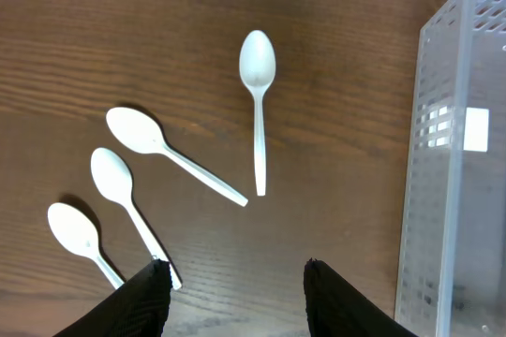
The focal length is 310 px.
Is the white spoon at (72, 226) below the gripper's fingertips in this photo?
no
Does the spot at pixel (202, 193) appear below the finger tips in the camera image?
no
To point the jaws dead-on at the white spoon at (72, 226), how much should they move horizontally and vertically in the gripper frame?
left: 16.5 cm, then down: 11.7 cm
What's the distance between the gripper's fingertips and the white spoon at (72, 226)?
27.1 cm
